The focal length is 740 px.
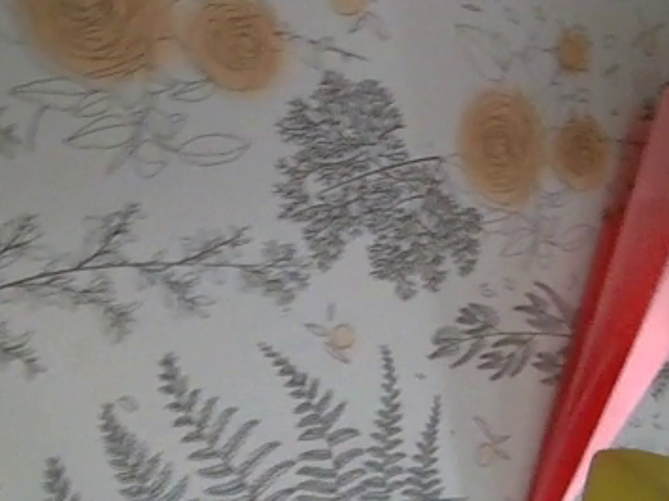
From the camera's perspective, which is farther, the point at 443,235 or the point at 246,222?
the point at 443,235

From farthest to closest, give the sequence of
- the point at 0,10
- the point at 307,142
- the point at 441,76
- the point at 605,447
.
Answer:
the point at 605,447 → the point at 441,76 → the point at 307,142 → the point at 0,10

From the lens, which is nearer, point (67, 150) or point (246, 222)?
point (67, 150)

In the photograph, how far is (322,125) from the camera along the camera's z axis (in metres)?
0.218

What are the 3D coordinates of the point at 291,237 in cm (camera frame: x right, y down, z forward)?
(-1.3, -0.4, 21.2)

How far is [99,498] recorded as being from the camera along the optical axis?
180 millimetres

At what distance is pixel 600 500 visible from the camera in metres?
0.096

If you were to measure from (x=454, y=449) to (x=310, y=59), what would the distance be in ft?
0.439

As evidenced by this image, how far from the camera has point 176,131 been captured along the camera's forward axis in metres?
0.191

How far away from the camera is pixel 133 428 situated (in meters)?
0.184

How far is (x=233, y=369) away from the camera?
0.201m

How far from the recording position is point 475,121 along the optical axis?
255 mm

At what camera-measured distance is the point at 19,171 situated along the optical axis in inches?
6.59

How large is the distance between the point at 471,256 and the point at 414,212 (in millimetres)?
29

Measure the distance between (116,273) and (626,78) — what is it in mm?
222

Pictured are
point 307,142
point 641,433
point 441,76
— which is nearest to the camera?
point 307,142

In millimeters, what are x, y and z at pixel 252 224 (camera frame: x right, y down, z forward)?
(-23, -7, 204)

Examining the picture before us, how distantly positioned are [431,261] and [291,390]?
65 mm

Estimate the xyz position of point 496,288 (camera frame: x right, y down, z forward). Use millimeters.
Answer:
(54, 13, 261)

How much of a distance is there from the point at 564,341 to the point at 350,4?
5.70 inches

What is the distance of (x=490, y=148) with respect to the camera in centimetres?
25.9

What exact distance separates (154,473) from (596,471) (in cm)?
12.4

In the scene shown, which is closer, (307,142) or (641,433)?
(307,142)
